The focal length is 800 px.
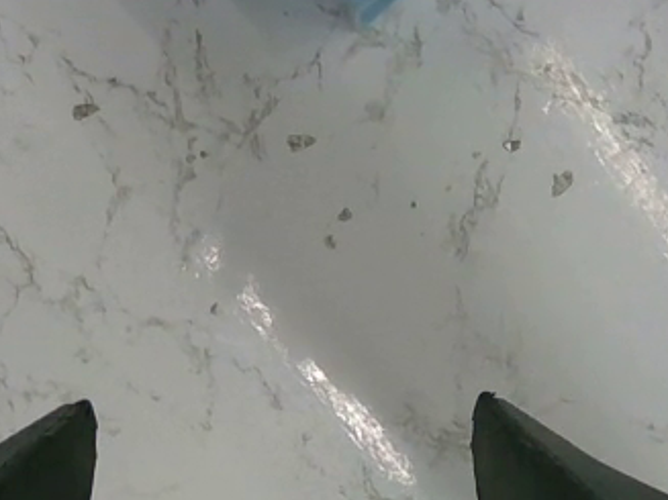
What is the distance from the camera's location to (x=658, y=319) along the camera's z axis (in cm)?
33.2

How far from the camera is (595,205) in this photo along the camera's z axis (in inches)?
12.82

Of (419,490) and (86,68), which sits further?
(419,490)

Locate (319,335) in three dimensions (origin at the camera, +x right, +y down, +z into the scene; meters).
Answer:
(-0.006, 0.036, 0.328)

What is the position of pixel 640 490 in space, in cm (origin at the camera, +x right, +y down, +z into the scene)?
(3.8, 3.0, 9.9)

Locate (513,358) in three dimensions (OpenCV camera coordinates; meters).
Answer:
(0.074, 0.045, 0.332)

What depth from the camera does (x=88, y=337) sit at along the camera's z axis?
32.6 centimetres

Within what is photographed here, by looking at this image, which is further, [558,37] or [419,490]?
[419,490]

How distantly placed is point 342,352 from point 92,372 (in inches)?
4.11

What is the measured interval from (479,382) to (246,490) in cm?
10.9

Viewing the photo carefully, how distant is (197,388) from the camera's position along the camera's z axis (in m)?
0.330

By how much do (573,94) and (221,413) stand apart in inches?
7.46

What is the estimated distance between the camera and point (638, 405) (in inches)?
13.24

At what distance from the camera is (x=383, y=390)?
332mm

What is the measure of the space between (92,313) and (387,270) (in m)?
0.122

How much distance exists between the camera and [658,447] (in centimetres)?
33.9

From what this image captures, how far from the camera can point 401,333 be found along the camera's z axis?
32.9cm

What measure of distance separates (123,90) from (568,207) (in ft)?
0.595

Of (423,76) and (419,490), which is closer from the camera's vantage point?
(423,76)

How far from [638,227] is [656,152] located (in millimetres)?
30

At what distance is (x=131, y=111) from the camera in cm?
31.5
